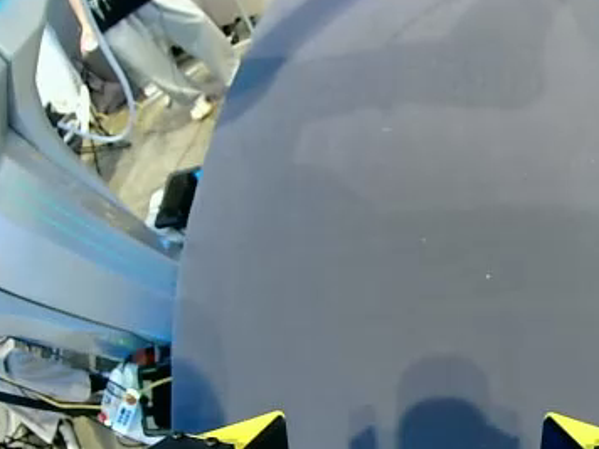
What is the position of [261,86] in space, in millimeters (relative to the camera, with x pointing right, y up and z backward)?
(-63, 188, -464)

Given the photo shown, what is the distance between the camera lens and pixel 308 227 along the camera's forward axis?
12.94 inches

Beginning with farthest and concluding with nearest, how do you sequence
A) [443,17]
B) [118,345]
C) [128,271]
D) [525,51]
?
1. [118,345]
2. [128,271]
3. [443,17]
4. [525,51]

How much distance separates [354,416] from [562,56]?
0.464m

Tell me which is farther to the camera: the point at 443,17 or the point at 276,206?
the point at 443,17

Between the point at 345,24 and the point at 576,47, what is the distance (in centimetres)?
32.3

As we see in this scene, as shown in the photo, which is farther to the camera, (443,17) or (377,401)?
(443,17)

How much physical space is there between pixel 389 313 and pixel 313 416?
0.104 metres

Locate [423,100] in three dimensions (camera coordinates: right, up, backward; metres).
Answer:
(0.122, 0.138, -0.349)

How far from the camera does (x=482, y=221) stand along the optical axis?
0.266 meters

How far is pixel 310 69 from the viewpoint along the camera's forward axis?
0.442 meters

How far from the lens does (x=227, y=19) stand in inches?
85.48

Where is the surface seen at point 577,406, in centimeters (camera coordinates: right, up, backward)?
(19.6, -13.0, -17.2)

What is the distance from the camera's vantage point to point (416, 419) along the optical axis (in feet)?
0.723

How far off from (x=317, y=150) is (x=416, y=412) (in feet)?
0.878

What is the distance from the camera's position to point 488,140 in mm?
298

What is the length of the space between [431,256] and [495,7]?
41.0cm

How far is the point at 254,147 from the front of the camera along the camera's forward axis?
0.409 metres

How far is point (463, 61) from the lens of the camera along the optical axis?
0.358 m

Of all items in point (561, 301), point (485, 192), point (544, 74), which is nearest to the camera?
point (561, 301)

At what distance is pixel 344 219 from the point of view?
31.8 centimetres

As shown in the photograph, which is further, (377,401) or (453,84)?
(453,84)

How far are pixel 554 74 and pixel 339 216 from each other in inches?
11.74
